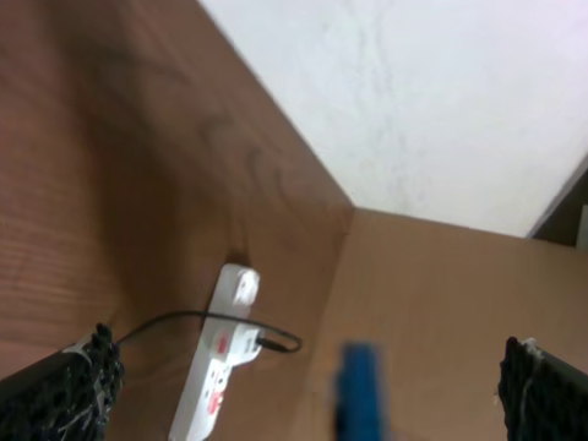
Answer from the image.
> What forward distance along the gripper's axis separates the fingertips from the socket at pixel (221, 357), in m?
Around 0.25 metres forward.
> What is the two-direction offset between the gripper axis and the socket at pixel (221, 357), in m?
To center the socket at pixel (221, 357) on the tool axis, the gripper moves 0.10 metres to the left and 0.25 metres down.
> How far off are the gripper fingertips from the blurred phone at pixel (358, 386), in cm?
Around 2 centimetres to the blurred phone at pixel (358, 386).
